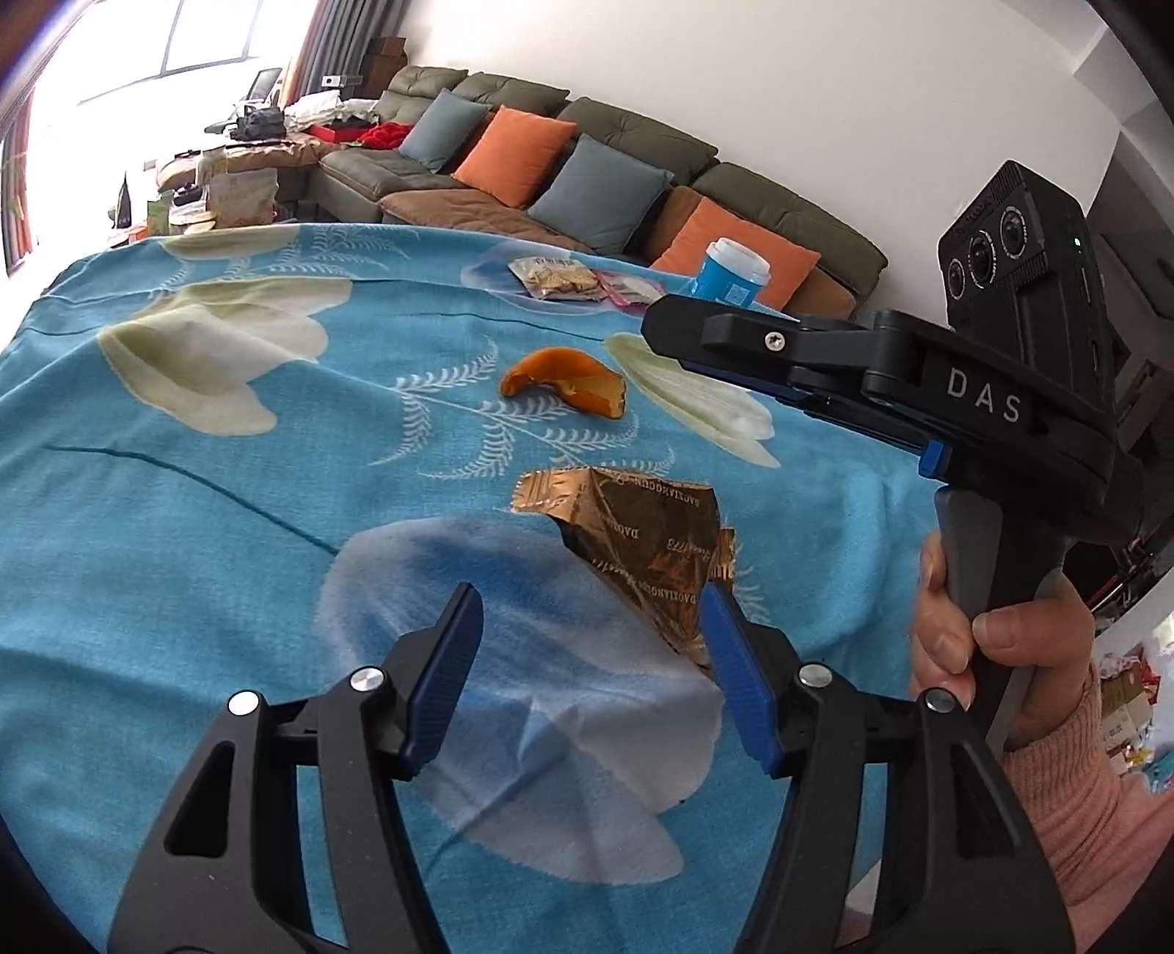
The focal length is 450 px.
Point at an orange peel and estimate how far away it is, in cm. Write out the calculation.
Position in the image: (585, 382)
Edge pixels: (511, 367), (625, 390)
Size in the image = √((625 - 511)² + (390 - 367)²) = 116 px
Real size ≈ 5.8 cm
Distance = focal length · real size / size in the image = 450 · 5.8 / 116 = 22.5 cm
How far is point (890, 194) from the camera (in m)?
1.091
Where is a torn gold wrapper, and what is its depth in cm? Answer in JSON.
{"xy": [650, 534], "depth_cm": 15.1}
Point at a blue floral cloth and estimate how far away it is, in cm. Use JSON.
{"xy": [263, 448], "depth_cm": 14.1}
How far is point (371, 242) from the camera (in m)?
0.261
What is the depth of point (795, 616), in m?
0.185
